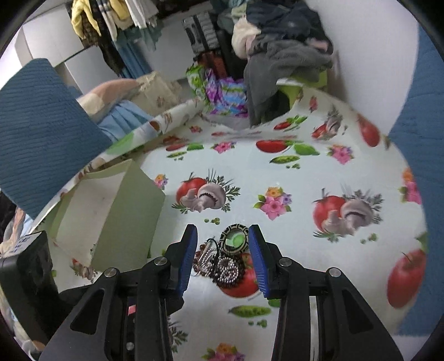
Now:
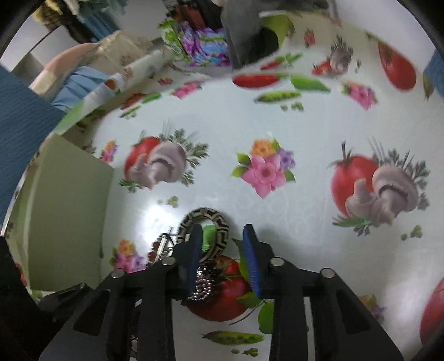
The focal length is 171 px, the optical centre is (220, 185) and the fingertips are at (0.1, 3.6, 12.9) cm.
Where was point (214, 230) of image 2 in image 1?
[244, 236]
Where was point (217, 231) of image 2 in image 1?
[245, 236]
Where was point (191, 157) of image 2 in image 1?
[228, 194]
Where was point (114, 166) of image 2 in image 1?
[166, 193]
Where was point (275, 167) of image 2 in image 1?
[280, 203]
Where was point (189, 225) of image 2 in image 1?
[228, 233]
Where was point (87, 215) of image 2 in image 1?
[145, 224]
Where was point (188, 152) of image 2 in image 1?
[227, 191]
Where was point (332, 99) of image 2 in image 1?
[320, 160]
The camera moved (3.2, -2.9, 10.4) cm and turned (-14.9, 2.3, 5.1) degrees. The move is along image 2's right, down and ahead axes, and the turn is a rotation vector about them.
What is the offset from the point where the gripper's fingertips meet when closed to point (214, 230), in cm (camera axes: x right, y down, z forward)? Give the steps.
Match in image 1: (244, 236)
Lens distortion: small
Without the rotation = (244, 236) rotated by (14.9, -2.3, -5.1) degrees = (238, 188)
Parallax in y = 188 − 230 = -42 px
Pixels from centre = 188 − 185 = 3 px
Depth = (focal length × move down − pixels from centre × move ahead) / parallax = (171 × (-2.9) − 3 × 10.4) / (-42) = (-495.9 − 31.2) / (-42) = -527.1 / (-42) = 12.6 cm
Right of the camera = (x − centre x) × depth / focal length = (214 − 220) × 12.6 / 171 = -0.4 cm
Down from the camera = (y − centre y) × depth / focal length = (230 − 185) × 12.6 / 171 = 3.3 cm
From the fingertips = (right, down, depth) − fingertips = (-0.4, 3.3, 12.6) − (0.1, 3.6, 12.9) = (-0.5, -0.3, -0.3) cm
Would the fingertips close on that exact spot? yes
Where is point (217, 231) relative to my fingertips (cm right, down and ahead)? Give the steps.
Match in image 1: (245, 236)
Lens distortion: too large to triangulate
Depth ≈ 13.0 cm
Right of the camera = (x − centre x) × depth / focal length = (217 − 220) × 13.0 / 171 = -0.2 cm
Down from the camera = (y − centre y) × depth / focal length = (231 − 185) × 13.0 / 171 = 3.5 cm
From the fingertips = (right, down, depth) − fingertips = (-0.2, 3.5, 13.0) − (0.1, 3.6, 12.9) = (-0.3, -0.1, 0.1) cm
Would the fingertips close on that exact spot? yes
